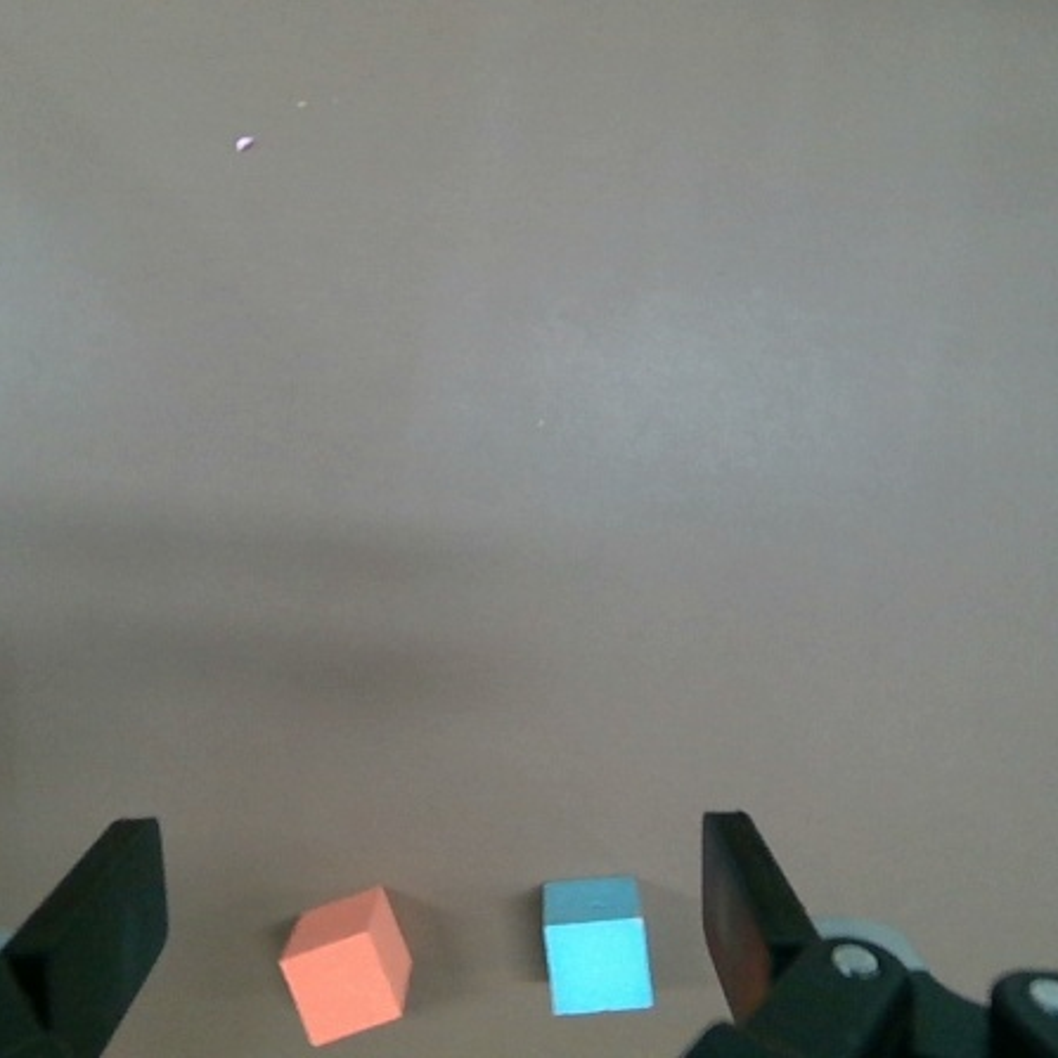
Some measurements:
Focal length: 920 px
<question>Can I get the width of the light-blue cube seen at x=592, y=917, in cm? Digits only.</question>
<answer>6.0</answer>
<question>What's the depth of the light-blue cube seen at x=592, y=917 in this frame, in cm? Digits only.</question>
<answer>57.4</answer>
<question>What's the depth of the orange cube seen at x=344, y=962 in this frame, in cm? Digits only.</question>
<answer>56.5</answer>
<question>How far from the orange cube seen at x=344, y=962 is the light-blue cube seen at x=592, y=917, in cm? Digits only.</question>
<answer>15.7</answer>
